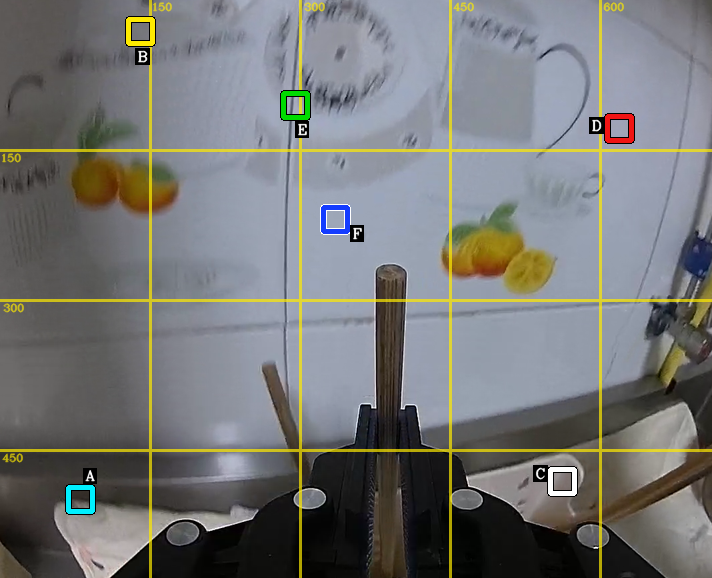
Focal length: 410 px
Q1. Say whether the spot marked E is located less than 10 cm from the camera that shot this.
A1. Nope

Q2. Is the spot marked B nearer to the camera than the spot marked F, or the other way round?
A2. spot marked B

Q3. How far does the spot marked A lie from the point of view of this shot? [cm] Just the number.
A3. 23.1

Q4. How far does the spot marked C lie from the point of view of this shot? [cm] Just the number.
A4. 26.1

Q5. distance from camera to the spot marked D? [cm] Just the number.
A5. 24.7

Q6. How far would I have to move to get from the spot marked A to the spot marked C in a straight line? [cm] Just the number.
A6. 37.4

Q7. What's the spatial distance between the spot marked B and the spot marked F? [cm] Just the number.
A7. 15.6

